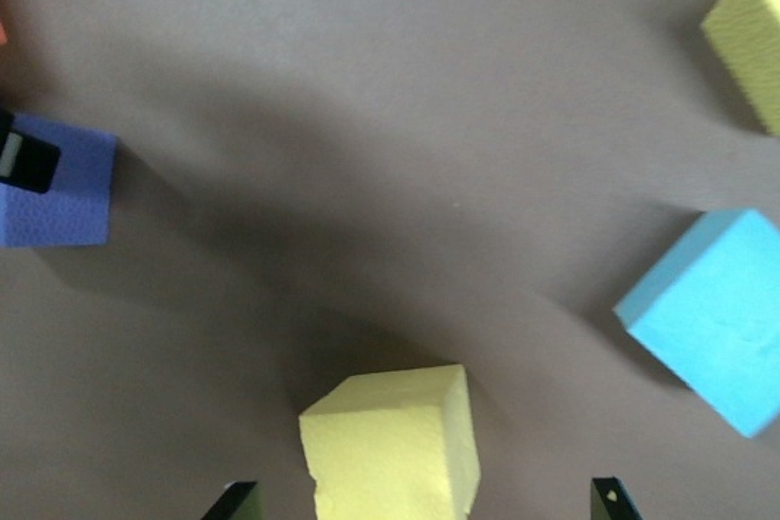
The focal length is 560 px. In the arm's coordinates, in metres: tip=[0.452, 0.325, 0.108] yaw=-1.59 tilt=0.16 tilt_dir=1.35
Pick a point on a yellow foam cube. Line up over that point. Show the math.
Yellow foam cube: pixel (390, 440)
Where the gripper would land: (462, 417)
Gap right in the image: about -0.025 m
Gap up in the image: about -0.002 m
Image right, in the arm's axes = (cos(yaw), sin(yaw)) = (cos(-1.59), sin(-1.59)) = (-0.019, -1.000)
Image up, in the arm's axes = (-sin(yaw), cos(yaw)) = (1.000, -0.019)
Move = gap right * image right + gap up * image up = -0.025 * (-0.019, -1.000) + (-0.002) * (1.000, -0.019) = (-0.002, 0.025) m
Goal = tip + move = (0.452, 0.325) + (-0.002, 0.025) = (0.450, 0.350) m
Length of the move = sqrt((-0.002)^2 + 0.025^2) = 0.025 m
Lined up already (within 0.02 m)? 0.025 >= 0.02, so no
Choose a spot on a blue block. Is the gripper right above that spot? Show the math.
Blue block: pixel (736, 310)
Where the gripper would land: (462, 417)
Gap right in the image: about 0.100 m
Gap up in the image: about 0.046 m
Image right, in the arm's axes = (cos(yaw), sin(yaw)) = (cos(-1.59), sin(-1.59)) = (-0.019, -1.000)
Image up, in the arm's axes = (-sin(yaw), cos(yaw)) = (1.000, -0.019)
Move = gap right * image right + gap up * image up = 0.100 * (-0.019, -1.000) + 0.046 * (1.000, -0.019) = (0.044, -0.101) m
Goal = tip + move = (0.452, 0.325) + (0.044, -0.101) = (0.496, 0.224) m
Length of the move = sqrt(0.044^2 + (-0.101)^2) = 0.110 m
Lined up (within 0.02 m)? 0.110 >= 0.02, so no
